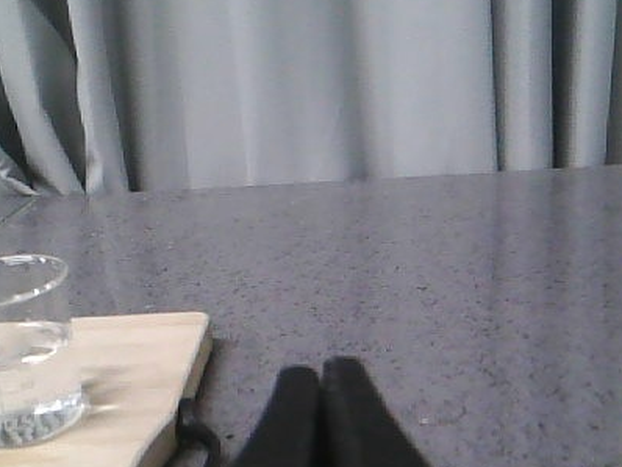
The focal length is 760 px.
Is the point at column 363, row 452 in excess of 47 millimetres from the lens? Return a boolean. True
Of the point at column 377, row 303 and the point at column 446, row 108, which one is farther from the camera? The point at column 446, row 108.
What's the as-the-crow-flies distance from the point at column 358, row 300 to the point at column 546, row 395? Roughly 140 millimetres.
Work out how far the point at column 358, row 300 is from the camera's viewpoint. Roughly 453 millimetres.
Guess how far the point at column 413, row 466 is from the lens. Roughly 84 millimetres.
